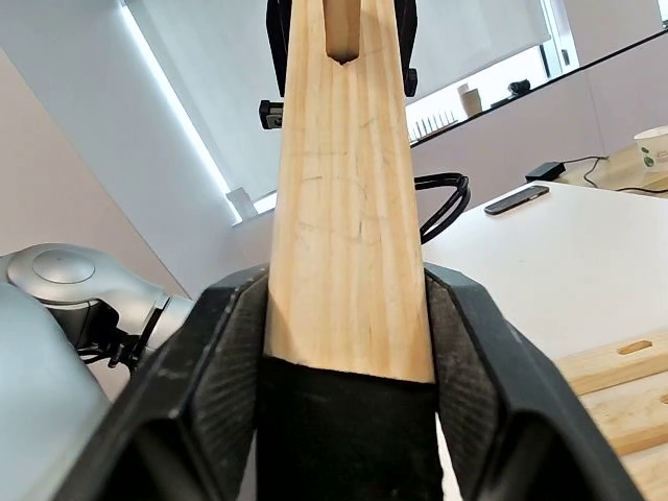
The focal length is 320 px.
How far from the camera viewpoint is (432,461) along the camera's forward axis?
0.236 ft

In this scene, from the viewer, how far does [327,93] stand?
0.108 metres

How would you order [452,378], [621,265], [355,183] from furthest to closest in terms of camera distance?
1. [621,265]
2. [355,183]
3. [452,378]

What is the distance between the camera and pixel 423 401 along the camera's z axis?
73mm

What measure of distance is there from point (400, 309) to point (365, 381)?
19 millimetres

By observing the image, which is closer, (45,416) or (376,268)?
(376,268)

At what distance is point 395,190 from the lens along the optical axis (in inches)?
3.71

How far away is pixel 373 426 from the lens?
7.3 cm

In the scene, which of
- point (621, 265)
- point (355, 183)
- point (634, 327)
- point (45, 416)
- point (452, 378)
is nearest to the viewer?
point (452, 378)

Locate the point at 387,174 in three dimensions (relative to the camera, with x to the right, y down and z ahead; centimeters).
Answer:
(1.4, -2.6, 9.6)

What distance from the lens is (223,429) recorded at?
0.062 m

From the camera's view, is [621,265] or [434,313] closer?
[434,313]

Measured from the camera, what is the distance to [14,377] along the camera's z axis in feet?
0.698

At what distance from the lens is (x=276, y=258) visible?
88mm

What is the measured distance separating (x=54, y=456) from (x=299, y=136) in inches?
10.63

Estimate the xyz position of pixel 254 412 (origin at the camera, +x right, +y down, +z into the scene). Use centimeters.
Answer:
(-2.1, 3.6, 7.5)

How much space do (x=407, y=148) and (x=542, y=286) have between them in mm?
480

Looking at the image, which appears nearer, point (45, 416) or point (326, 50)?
point (326, 50)

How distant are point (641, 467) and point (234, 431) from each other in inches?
12.09

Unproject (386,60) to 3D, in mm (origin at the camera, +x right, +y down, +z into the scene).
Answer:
(16, -70, 111)

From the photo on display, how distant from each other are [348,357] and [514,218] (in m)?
0.827

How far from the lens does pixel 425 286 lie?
0.084 meters
